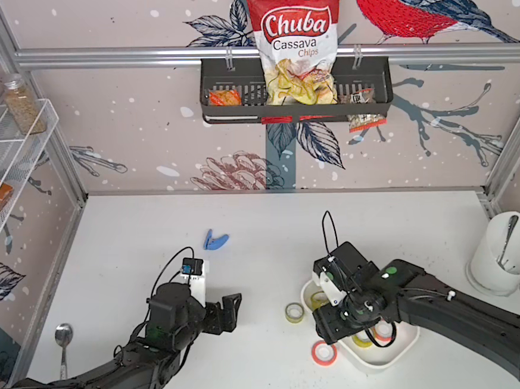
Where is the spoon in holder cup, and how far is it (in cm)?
(511, 225), 96.4 cm
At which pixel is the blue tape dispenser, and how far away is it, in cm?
(212, 242), 109.2 cm
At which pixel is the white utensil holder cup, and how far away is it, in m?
(506, 255), 0.976 m
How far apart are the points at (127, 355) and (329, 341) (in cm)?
34.4
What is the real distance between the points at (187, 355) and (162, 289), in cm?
15.8
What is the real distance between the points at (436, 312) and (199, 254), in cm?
66.1
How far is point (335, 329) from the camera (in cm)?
75.6
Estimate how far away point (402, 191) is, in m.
1.258
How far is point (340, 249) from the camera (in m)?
0.690
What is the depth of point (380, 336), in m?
0.939
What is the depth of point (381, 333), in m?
0.948
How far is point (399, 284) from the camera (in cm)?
60.2
